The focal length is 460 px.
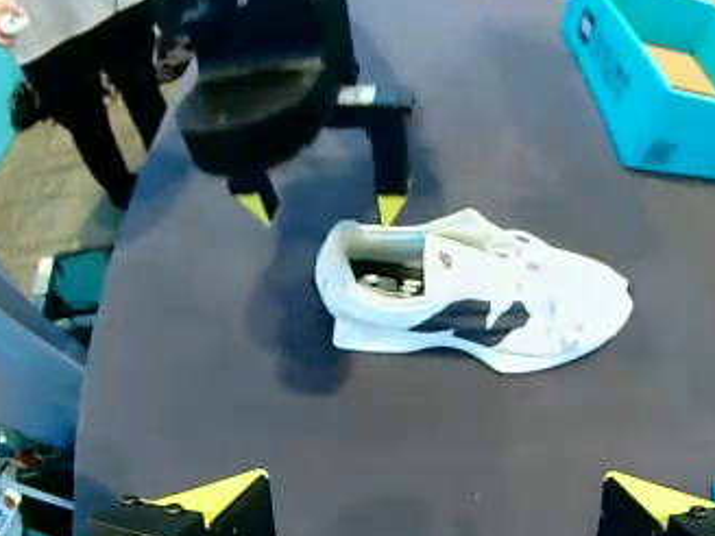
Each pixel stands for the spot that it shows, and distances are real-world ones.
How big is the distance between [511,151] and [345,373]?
1.121 ft

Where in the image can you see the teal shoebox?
(681,83)

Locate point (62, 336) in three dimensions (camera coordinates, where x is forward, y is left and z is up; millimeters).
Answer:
(767, 592, -115)

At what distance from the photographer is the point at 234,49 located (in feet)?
0.648

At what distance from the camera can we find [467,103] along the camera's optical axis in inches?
23.35

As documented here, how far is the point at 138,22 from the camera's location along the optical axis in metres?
1.020

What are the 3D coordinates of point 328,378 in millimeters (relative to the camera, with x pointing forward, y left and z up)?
(412, 28, -99)

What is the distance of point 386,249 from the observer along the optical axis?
1.300 ft

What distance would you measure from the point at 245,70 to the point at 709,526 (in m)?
0.236

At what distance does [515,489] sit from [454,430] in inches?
2.99

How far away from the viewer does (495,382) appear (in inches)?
15.56

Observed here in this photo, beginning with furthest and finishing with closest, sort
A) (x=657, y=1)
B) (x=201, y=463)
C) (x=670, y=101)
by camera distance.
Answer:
(x=657, y=1) > (x=670, y=101) > (x=201, y=463)

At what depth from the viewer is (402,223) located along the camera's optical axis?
1.616 feet

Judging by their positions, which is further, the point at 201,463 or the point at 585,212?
the point at 585,212

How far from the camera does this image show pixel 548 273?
1.184ft

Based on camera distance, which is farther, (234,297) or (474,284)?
(234,297)

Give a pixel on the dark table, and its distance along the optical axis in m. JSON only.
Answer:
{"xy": [367, 432], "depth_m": 0.383}

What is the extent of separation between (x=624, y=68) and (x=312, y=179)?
42.9cm

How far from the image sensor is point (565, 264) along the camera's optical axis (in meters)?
0.378
